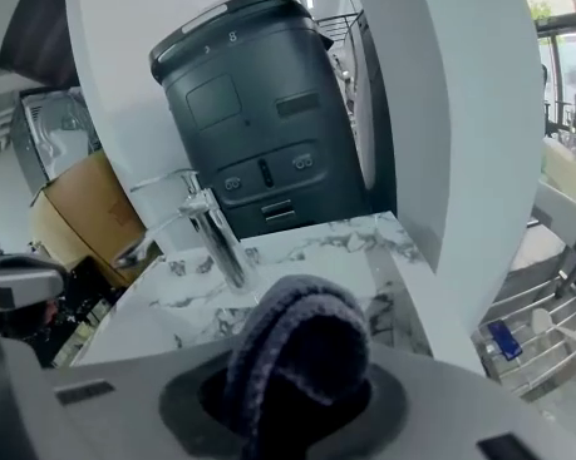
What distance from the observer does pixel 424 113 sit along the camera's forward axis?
0.720 ft

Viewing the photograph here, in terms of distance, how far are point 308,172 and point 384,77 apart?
31.4 centimetres

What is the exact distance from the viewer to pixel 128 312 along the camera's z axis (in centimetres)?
24.5

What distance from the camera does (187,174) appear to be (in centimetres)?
19.1

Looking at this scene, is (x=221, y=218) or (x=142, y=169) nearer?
(x=221, y=218)

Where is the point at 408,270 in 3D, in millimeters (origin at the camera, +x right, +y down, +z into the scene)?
(112, 37, 158)

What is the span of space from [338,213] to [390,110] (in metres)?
0.335

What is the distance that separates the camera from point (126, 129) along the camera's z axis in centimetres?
49.4

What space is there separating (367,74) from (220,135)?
1.990 ft

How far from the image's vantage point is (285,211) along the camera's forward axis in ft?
2.000

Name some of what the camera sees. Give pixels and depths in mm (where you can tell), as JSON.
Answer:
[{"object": "tall dark bin", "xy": [255, 107], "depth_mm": 465}, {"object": "dark blue-grey knitted cloth", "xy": [299, 349]}]

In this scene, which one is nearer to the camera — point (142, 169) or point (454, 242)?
point (454, 242)

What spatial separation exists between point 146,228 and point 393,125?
0.890m

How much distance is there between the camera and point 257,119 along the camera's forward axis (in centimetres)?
48.2

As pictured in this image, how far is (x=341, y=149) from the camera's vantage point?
0.521m

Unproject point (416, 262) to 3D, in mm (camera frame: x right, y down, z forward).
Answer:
(124, 31, 162)

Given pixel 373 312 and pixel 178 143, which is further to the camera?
pixel 178 143

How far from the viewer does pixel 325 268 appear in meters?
0.252
